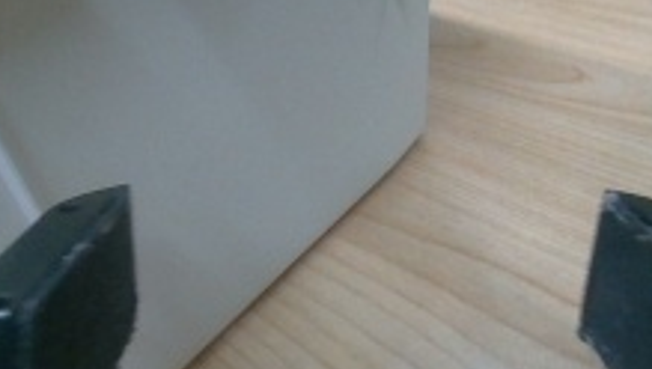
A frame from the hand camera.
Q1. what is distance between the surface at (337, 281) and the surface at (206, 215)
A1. 5.3 cm

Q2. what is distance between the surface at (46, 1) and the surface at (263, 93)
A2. 5.6 cm

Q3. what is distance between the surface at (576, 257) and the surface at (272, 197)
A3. 8.6 cm

